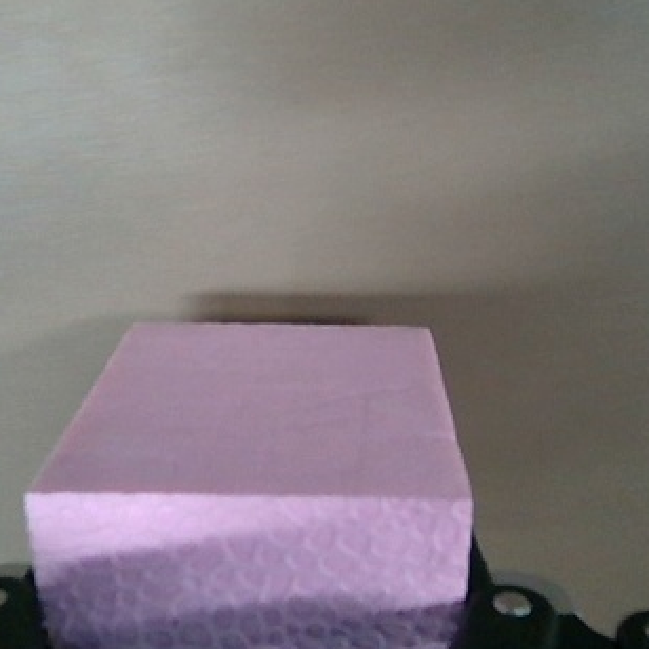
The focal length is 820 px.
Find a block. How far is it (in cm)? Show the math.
Location: (249, 506)
Opposite edges: (30, 529), (470, 529)
Span in pixels = 470 − 30 = 440 px
Real span ≈ 5.8 cm
Depth = focal length × real span ÷ span in pixels = 820 × 5.8 ÷ 440 = 10.8 cm
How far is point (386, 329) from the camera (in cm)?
16.2
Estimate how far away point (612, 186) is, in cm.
17.6
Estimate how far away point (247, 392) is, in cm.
13.4
